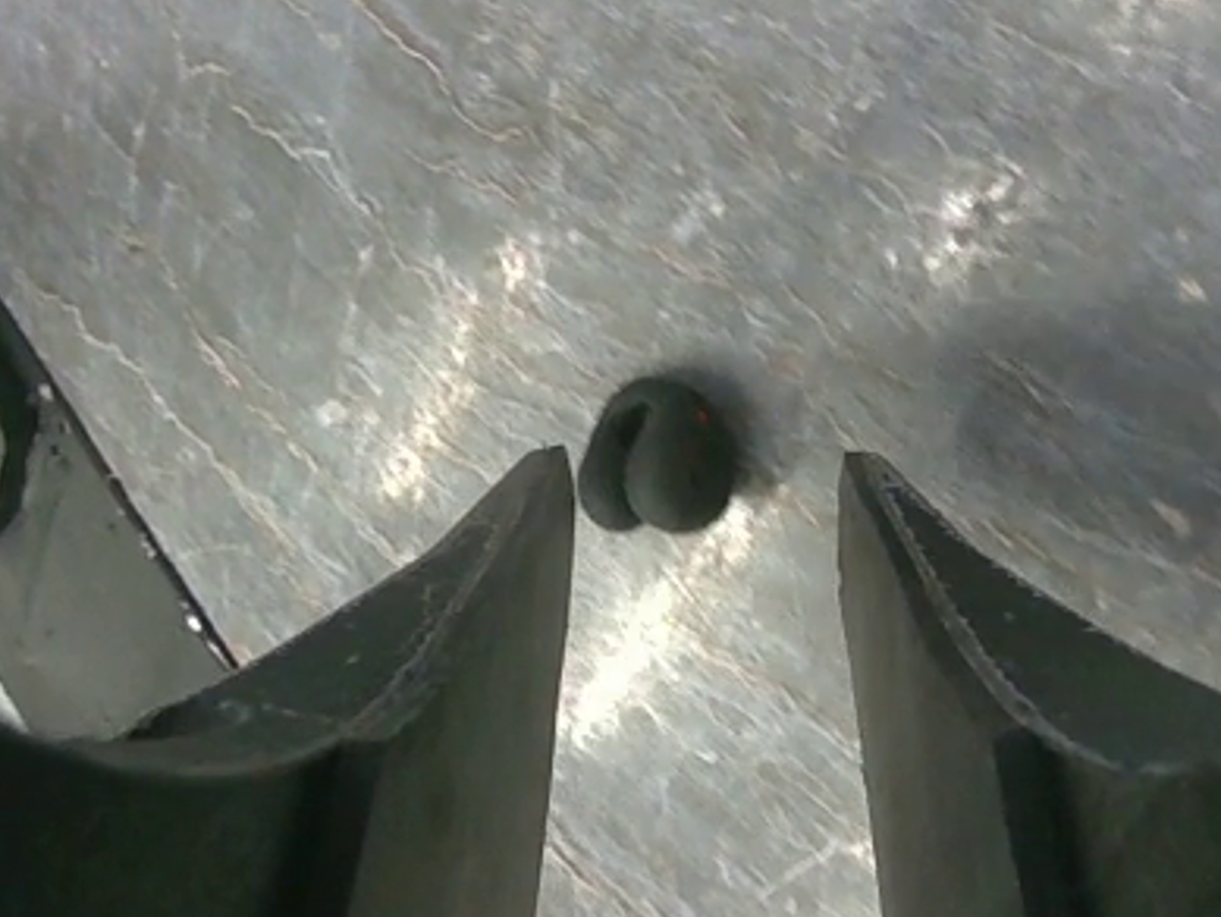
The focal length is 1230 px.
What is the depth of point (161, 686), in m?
0.303
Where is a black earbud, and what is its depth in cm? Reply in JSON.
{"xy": [660, 456], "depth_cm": 16.9}
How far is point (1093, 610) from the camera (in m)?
0.146
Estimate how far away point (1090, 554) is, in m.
0.145
